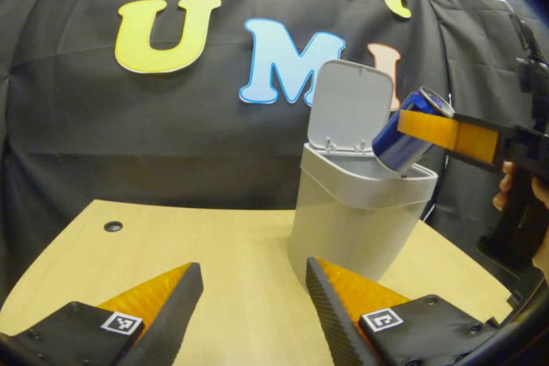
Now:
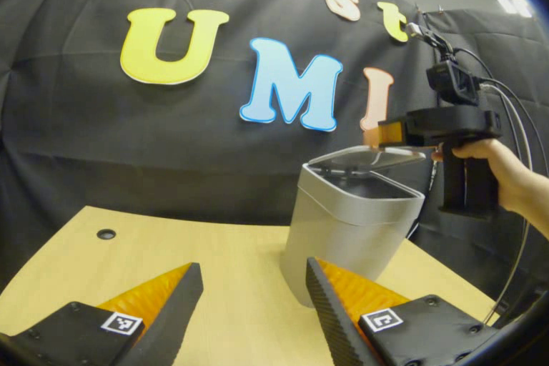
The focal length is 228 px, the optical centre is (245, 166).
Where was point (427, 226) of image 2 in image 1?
[444, 207]
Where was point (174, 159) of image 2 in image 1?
[177, 146]
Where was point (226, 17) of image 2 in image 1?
[218, 2]
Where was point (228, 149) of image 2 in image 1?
[231, 133]
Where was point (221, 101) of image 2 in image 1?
[220, 85]
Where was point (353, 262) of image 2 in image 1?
[363, 248]
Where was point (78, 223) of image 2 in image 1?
[86, 218]
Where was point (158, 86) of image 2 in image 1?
[155, 75]
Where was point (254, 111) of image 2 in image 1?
[255, 93]
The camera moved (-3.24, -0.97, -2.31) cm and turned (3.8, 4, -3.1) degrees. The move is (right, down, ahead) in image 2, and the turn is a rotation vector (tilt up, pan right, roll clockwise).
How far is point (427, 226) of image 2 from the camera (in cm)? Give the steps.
In image 1: (444, 207)
Lens distortion: too large to triangulate
Estimated depth ≈ 74.0 cm
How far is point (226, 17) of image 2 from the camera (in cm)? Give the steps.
In image 1: (218, 2)
Lens distortion: too large to triangulate
Estimated depth ≈ 59.5 cm
